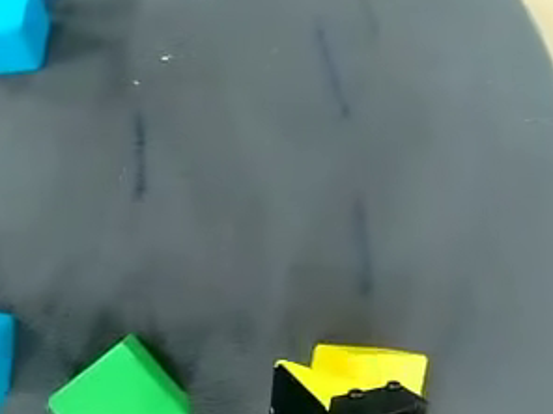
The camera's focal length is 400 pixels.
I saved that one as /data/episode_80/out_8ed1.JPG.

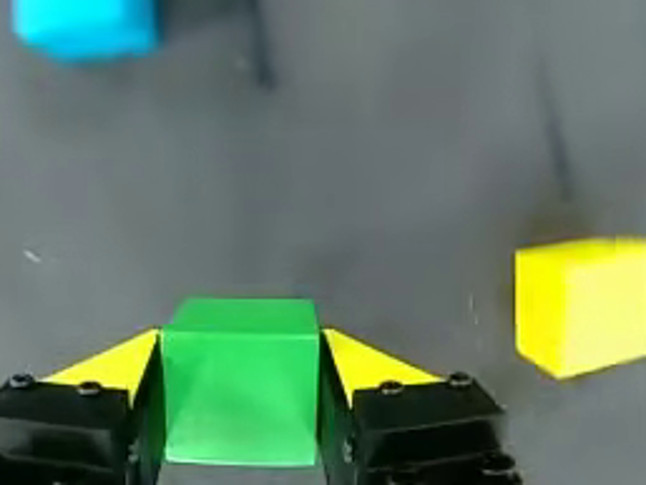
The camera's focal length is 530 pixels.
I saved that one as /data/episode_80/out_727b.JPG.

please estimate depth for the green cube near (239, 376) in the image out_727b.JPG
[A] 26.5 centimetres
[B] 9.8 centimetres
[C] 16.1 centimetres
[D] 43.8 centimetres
B
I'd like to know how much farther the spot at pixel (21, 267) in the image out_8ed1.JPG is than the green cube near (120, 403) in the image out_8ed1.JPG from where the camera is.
2.5 centimetres
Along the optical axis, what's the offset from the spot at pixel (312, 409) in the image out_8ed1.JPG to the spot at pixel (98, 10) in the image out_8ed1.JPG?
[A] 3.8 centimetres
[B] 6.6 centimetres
B
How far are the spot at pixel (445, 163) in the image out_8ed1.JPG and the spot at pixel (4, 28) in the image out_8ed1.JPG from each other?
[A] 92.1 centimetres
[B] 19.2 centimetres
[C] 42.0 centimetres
B
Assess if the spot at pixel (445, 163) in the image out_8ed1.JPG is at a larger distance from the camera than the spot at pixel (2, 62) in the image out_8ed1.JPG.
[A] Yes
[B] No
A
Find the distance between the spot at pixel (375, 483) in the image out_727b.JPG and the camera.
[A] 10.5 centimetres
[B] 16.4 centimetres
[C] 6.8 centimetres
C
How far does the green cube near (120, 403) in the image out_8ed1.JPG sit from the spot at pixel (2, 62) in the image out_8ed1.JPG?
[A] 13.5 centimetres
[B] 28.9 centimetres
A
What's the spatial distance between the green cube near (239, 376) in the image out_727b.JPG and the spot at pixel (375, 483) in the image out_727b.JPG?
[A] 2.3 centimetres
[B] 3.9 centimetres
B
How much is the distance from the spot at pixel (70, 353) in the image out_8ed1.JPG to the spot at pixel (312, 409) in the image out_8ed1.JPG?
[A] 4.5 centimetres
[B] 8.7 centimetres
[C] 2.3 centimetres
B
